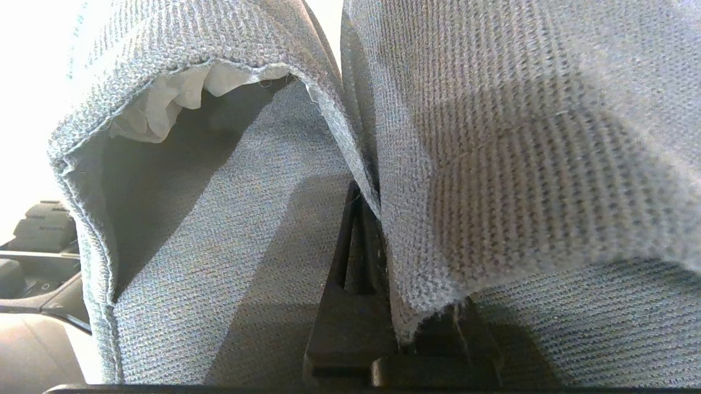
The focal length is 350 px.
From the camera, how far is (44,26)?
402 millimetres

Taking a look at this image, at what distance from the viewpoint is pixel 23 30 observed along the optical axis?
15.85 inches
